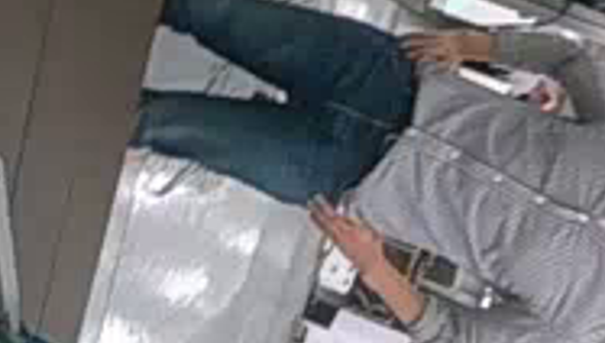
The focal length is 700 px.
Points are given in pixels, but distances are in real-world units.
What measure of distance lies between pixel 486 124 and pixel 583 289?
342 millimetres

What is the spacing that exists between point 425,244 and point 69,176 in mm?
750

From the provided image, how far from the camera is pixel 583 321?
1210 millimetres

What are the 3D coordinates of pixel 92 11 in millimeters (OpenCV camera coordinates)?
(-179, -139, 649)

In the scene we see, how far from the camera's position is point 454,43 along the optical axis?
1.344m

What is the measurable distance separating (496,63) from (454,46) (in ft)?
0.356

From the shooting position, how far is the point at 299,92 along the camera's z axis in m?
1.344

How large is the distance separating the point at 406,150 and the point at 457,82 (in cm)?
16.5

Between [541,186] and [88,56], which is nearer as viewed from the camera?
[88,56]

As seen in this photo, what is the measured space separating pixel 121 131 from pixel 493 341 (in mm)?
829

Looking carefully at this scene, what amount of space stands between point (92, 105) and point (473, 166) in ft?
2.333

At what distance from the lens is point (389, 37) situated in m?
1.332

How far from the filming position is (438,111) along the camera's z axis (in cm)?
123.6

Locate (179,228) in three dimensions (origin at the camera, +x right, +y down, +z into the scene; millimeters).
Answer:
(-502, 242, 3049)

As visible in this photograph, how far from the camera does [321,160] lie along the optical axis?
129.7cm

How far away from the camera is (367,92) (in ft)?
4.183

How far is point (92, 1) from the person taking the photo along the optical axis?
64.4 cm

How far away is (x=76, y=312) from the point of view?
0.827m

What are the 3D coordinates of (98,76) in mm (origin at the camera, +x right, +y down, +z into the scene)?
(-186, -89, 693)
